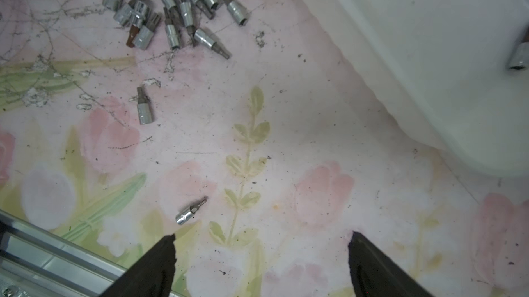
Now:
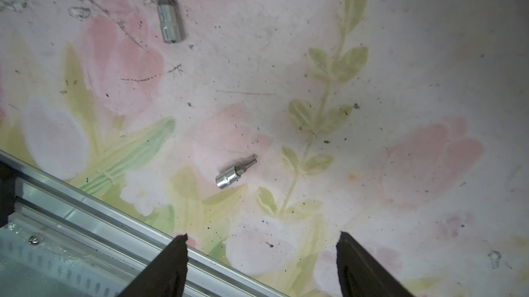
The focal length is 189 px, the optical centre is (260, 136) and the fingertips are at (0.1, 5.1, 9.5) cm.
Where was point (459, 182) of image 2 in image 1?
[347, 205]
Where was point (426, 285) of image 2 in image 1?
[349, 294]
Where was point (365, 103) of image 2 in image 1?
[274, 155]
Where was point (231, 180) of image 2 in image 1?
[187, 217]
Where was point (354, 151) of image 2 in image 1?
[273, 188]
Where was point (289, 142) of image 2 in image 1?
[228, 185]
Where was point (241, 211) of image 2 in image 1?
[197, 243]
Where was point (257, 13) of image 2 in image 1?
[200, 105]
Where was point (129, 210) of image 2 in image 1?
[103, 253]
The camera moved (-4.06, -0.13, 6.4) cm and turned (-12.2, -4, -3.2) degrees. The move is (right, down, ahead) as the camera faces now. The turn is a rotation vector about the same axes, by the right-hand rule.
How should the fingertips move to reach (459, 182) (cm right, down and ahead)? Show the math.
Match in image 1: (347, 205)
Lens distortion: small
With the camera's turn undone = (347, 205) rotated by (12.2, 4, 3.2) degrees = (355, 169)
Parallax in x = 355 - 459 = -104 px
Pixels from centre = 355 - 260 = 95 px
Depth = (focal length × move right - pixels from centre × move ahead) / parallax = (189 × (-4.06) - 95 × 6.4) / (-104) = (-767.34 - 608) / (-104) = -1375.34 / (-104) = 13.2 cm
Right of the camera ≈ 14.0 cm
Down from the camera ≈ 3.1 cm
From the fingertips = (right, down, depth) - fingertips = (14.0, 3.1, 13.2) - (0.1, 5.1, 9.5) = (13.9, -2.0, 3.7) cm
Between the fingers? no
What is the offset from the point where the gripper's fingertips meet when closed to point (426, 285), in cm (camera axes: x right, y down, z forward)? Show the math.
Match in image 1: (349, 294)
Lens distortion: small
With the camera's turn undone = (349, 294) rotated by (12.2, 4, 3.2) degrees = (345, 243)
Parallax in x = 345 - 426 = -81 px
Pixels from centre = 345 - 260 = 85 px
Depth = (focal length × move right - pixels from centre × move ahead) / parallax = (189 × (-4.06) - 85 × 6.4) / (-81) = (-767.34 - 544) / (-81) = -1311.34 / (-81) = 16.2 cm
Right of the camera ≈ 14.3 cm
Down from the camera ≈ 12.0 cm
From the fingertips = (right, down, depth) - fingertips = (14.3, 12.0, 16.2) - (0.1, 5.1, 9.5) = (14.2, 6.9, 6.7) cm
Between the fingers? no
